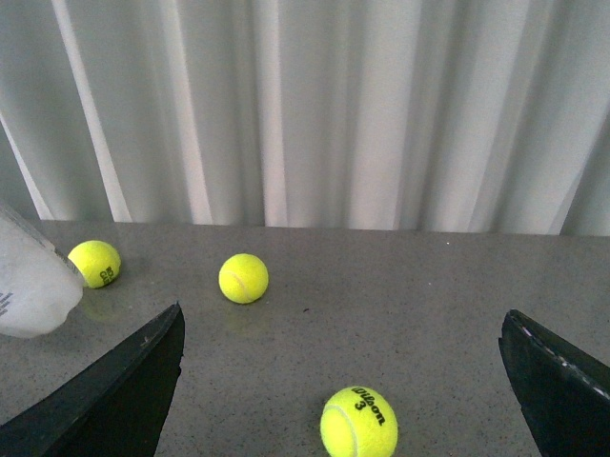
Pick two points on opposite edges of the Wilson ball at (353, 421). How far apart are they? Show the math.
Real size: about 6.7 cm
Opposite edges: (320, 421), (396, 421)
Size in the image = 396 - 320 = 76 px
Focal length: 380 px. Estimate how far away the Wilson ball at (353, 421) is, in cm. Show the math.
Distance = focal length * real size / size in the image = 380 * 6.7 / 76 = 33.5 cm
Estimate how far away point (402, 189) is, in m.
0.70
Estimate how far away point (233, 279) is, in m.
0.51
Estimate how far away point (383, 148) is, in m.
0.64
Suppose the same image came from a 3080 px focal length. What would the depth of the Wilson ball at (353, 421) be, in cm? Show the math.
Distance = focal length * real size / size in the image = 3080 * 6.7 / 76 = 271.5 cm
